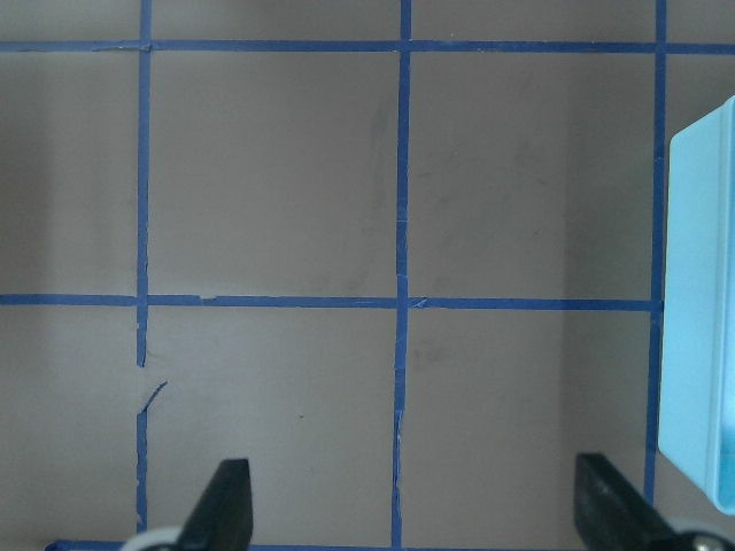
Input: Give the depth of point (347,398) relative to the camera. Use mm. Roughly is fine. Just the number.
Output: 505
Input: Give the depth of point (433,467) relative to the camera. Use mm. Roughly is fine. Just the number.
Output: 506
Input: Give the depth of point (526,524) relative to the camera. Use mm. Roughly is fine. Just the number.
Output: 507
